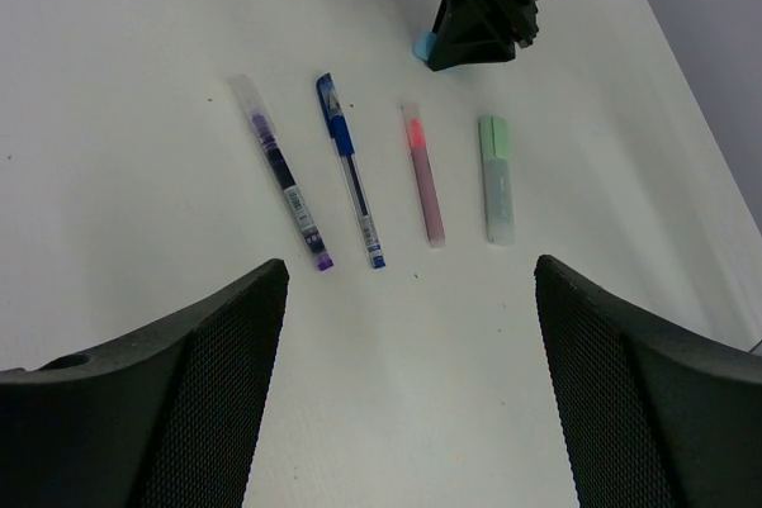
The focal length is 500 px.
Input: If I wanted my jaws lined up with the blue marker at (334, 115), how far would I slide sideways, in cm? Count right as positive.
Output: -5.5
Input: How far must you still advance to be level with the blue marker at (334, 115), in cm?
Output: 19.9
